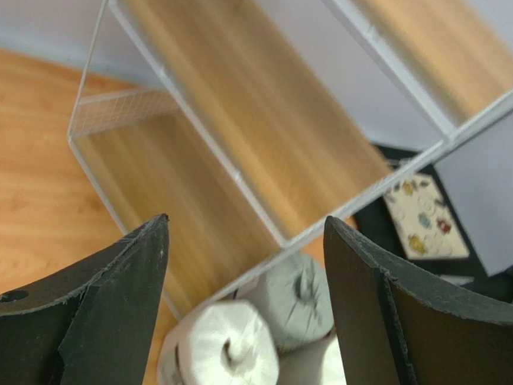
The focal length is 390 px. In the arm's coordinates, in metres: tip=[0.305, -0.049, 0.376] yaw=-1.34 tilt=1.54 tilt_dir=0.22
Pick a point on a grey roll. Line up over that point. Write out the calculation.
Grey roll: at (295, 297)
Going straight down, the gripper lands at: (89, 380)
Error right in the image ≈ 0.191 m
Error up in the image ≈ 0.087 m
Image right, in the arm's axes = (cos(yaw), sin(yaw)) = (cos(-1.34), sin(-1.34)) = (0.229, -0.973)
Image up, in the arm's axes = (-sin(yaw), cos(yaw)) = (0.973, 0.229)
Move = error right × image right + error up × image up = 0.191 × (0.229, -0.973) + 0.087 × (0.973, 0.229) = (0.128, -0.166) m
New position = tip + move = (0.305, -0.049) + (0.128, -0.166) = (0.433, -0.215) m
Distance to move = √(0.128² + (-0.166)²) = 0.210 m
Lined up before the move (within 0.02 m)? 0.210 ≥ 0.02, so no
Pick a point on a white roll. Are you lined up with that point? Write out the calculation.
White roll: at (223, 350)
Going straight down, the gripper lands at: (89, 380)
Error right in the image ≈ 0.109 m
Error up in the image ≈ 0.022 m
Image right, in the arm's axes = (cos(yaw), sin(yaw)) = (cos(-1.34), sin(-1.34)) = (0.229, -0.973)
Image up, in the arm's axes = (-sin(yaw), cos(yaw)) = (0.973, 0.229)
Move = error right × image right + error up × image up = 0.109 × (0.229, -0.973) + 0.022 × (0.973, 0.229) = (0.046, -0.101) m
New position = tip + move = (0.305, -0.049) + (0.046, -0.101) = (0.351, -0.150) m
Distance to move = √(0.046² + (-0.101)²) = 0.111 m
Lined up (within 0.02 m)? 0.111 ≥ 0.02, so no
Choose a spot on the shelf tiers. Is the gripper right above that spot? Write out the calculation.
Shelf tiers: at (255, 120)
Going straight down, the gripper lands at: (89, 380)
Error right in the image ≈ 0.063 m
Error up in the image ≈ 0.190 m
Image right, in the arm's axes = (cos(yaw), sin(yaw)) = (cos(-1.34), sin(-1.34)) = (0.229, -0.973)
Image up, in the arm's axes = (-sin(yaw), cos(yaw)) = (0.973, 0.229)
Move = error right × image right + error up × image up = 0.063 × (0.229, -0.973) + 0.190 × (0.973, 0.229) = (0.199, -0.018) m
New position = tip + move = (0.305, -0.049) + (0.199, -0.018) = (0.504, -0.067) m
Distance to move = √(0.199² + (-0.018)²) = 0.200 m
Lined up (within 0.02 m)? 0.200 ≥ 0.02, so no
